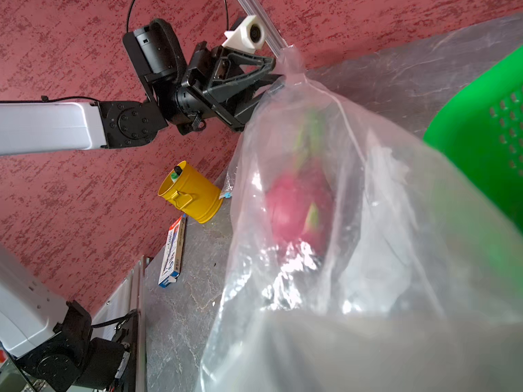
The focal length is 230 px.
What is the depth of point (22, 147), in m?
0.269
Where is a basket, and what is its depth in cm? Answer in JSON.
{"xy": [522, 130], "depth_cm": 17.0}
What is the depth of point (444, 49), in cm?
35.9
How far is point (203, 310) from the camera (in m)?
0.371
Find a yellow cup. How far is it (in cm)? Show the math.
Pixel: (191, 193)
Edges: (180, 209), (204, 177)
Apparent size = sqrt((204 - 180)**2 + (209 - 177)**2) = 40 px
True size ~ 8.5 cm
Distance from the camera = focal length * true size / apparent size = 230 * 8.5 / 40 = 48.9 cm
